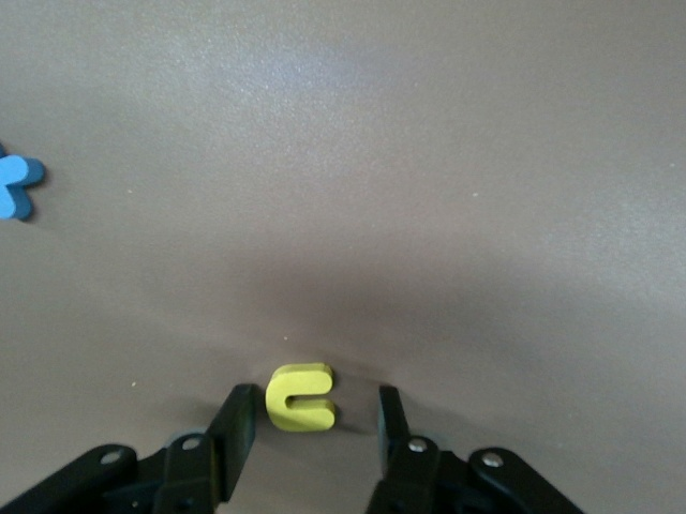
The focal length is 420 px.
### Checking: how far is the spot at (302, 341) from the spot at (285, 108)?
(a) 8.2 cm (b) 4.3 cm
a

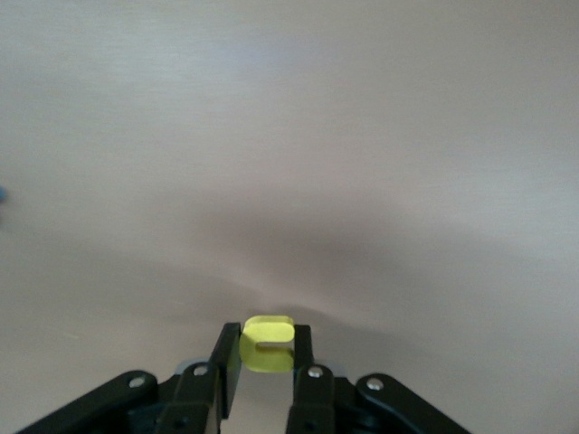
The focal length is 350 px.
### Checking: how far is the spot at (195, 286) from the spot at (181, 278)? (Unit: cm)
0.9 cm

